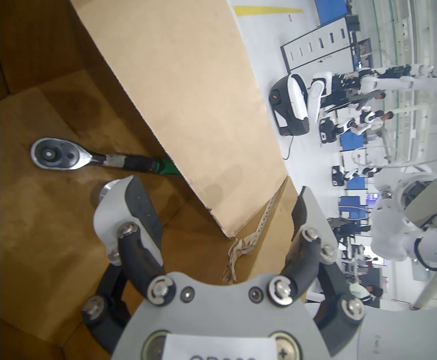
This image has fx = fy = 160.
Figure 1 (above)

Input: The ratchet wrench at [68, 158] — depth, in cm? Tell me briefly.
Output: It's 15.3 cm away.
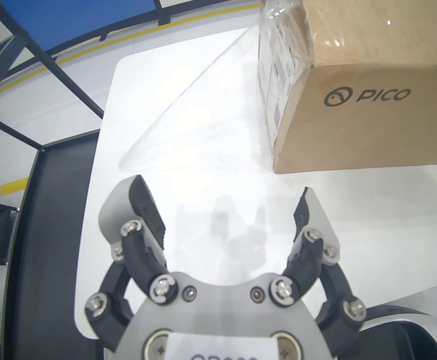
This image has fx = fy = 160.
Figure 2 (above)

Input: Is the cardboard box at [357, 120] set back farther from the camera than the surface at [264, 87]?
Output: No
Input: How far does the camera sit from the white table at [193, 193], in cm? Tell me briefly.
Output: 25.1 cm, roughly.
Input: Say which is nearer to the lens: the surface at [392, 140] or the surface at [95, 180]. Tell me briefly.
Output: Closer: the surface at [392, 140]
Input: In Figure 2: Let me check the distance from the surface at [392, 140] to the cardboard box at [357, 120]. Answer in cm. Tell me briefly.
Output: Best guess: 7.3 cm.
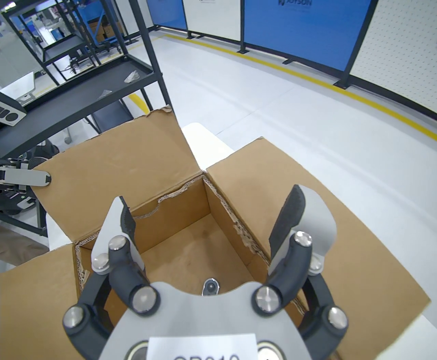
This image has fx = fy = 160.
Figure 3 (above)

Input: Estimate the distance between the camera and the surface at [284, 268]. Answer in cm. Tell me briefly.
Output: The depth is 6.5 cm.
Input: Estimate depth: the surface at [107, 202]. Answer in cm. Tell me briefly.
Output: Depth: 26.2 cm.
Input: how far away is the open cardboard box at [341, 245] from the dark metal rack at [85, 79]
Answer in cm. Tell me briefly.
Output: 100.4 cm
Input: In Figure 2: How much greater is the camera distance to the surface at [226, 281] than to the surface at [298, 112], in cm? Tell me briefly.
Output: The surface at [226, 281] sits 7.0 cm further back.
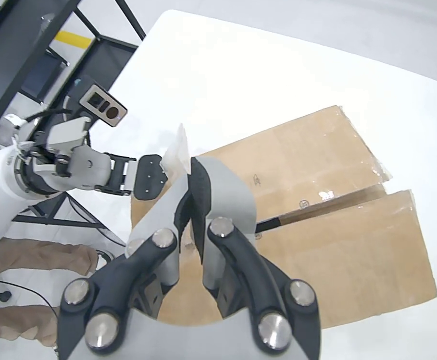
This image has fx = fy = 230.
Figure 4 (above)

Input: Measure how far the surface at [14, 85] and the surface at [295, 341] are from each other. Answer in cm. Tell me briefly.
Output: That's roughly 76.0 cm.
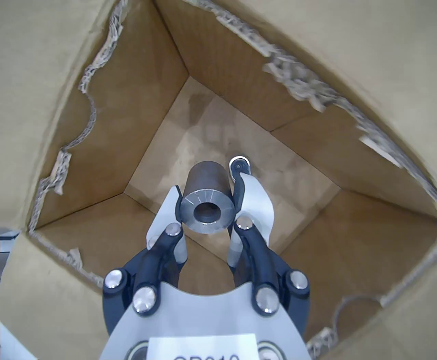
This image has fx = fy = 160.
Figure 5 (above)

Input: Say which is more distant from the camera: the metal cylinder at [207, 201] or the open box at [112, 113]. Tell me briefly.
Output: Looks like the open box.
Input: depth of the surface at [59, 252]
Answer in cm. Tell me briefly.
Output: About 15.4 cm from the camera.
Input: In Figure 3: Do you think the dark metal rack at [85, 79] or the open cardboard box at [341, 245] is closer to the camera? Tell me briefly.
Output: The closer one is the open cardboard box.
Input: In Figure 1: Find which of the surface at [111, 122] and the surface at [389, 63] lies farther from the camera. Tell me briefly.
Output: My answer is the surface at [389, 63].
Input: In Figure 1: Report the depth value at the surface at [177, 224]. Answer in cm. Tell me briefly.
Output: Looks like 23.6 cm.
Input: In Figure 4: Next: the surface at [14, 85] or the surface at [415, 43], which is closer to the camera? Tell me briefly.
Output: The surface at [14, 85] is in front.
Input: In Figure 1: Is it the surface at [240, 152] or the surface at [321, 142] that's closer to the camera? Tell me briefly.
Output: Closer: the surface at [240, 152]
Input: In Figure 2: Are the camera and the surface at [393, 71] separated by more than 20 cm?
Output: No
